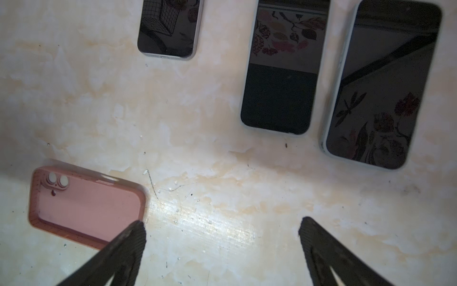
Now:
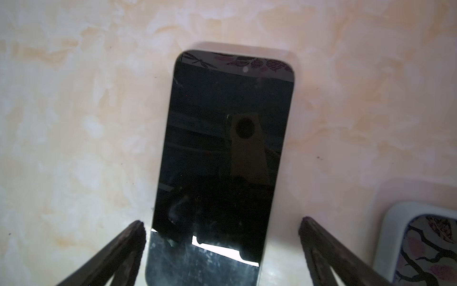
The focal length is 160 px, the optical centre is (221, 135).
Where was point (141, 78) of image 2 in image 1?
out of view
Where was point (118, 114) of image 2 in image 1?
out of view
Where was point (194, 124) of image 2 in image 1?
out of view
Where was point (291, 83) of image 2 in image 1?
out of view
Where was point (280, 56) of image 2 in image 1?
out of view
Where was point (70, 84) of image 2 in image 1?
out of view
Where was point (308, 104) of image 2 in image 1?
out of view
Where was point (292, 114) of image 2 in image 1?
out of view
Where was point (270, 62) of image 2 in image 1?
out of view
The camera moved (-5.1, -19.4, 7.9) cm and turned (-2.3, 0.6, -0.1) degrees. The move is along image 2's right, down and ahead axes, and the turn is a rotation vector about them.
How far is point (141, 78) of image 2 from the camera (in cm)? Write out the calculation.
Match in image 1: out of view, so can't triangulate
Depth ≈ 11.0 cm
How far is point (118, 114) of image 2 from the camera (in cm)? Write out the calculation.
Match in image 1: out of view, so can't triangulate
Depth ≈ 11.3 cm
